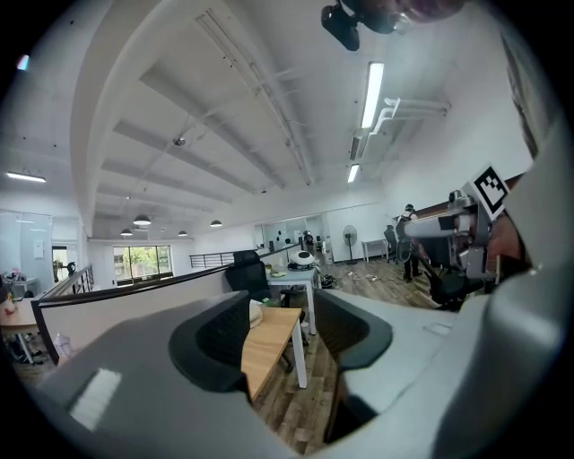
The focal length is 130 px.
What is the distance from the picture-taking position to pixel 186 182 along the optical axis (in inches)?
167.67

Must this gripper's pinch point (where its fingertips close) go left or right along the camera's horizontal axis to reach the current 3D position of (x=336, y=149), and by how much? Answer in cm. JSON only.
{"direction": "right", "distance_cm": 151.0}

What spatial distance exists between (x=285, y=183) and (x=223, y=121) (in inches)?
153.64

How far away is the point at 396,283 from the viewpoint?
2195mm

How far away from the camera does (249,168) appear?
4.420m

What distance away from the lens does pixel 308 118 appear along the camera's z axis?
7.802ft

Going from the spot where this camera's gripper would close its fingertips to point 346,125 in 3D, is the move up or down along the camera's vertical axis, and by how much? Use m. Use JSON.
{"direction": "up", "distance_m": 2.397}

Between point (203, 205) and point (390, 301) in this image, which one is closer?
point (390, 301)

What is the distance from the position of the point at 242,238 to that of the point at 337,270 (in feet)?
13.102

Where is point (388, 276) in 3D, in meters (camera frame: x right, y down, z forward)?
(2.528, 1.193, 2.682)

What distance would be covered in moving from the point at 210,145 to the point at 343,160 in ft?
13.119

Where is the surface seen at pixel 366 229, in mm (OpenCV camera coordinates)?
(3301, 70, 4939)

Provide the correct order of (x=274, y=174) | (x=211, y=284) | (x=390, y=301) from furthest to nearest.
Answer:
(x=274, y=174), (x=390, y=301), (x=211, y=284)

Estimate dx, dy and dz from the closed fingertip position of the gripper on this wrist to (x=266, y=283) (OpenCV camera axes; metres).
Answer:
(-0.216, 0.629, 1.442)

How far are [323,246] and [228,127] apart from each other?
5135mm

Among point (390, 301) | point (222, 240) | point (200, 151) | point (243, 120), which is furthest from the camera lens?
point (222, 240)

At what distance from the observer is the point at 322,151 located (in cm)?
358.1

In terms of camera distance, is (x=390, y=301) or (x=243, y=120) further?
(x=243, y=120)

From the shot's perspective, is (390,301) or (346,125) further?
(346,125)

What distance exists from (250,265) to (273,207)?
462.3 centimetres

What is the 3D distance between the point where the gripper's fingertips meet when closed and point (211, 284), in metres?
1.307

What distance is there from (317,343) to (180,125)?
4363mm

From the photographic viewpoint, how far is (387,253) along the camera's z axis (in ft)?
13.478

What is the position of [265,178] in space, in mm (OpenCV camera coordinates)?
(-741, -1981, 5303)

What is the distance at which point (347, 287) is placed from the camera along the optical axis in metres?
2.709

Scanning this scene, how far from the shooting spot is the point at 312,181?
17.419ft

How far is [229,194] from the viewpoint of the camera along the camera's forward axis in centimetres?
604.6
